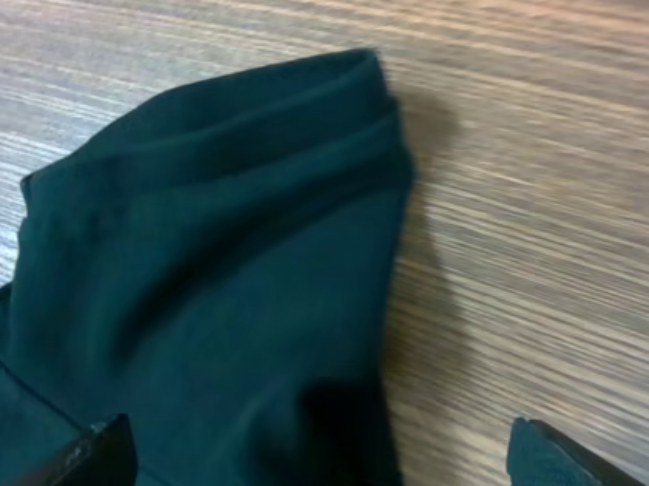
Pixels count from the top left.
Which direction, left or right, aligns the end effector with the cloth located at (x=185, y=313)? left
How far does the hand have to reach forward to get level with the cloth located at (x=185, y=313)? 2.8 inches
